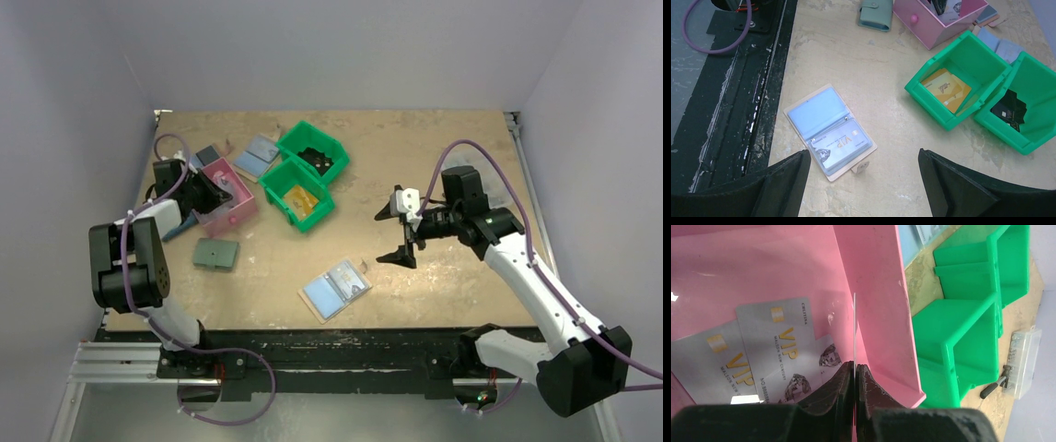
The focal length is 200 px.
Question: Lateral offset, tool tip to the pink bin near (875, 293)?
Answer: 0.015 m to the right.

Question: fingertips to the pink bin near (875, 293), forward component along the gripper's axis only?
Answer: ~0.055 m.

